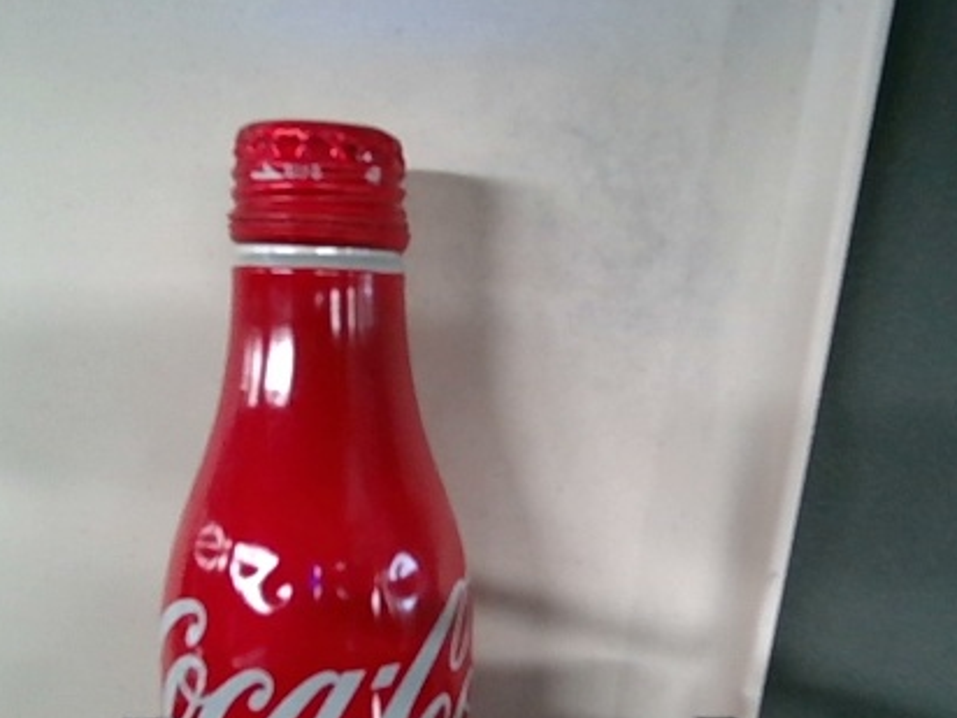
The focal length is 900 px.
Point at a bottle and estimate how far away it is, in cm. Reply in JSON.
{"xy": [314, 607], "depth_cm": 13.0}
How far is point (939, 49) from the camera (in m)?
0.159
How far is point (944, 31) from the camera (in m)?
0.158
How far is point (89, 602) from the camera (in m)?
0.200
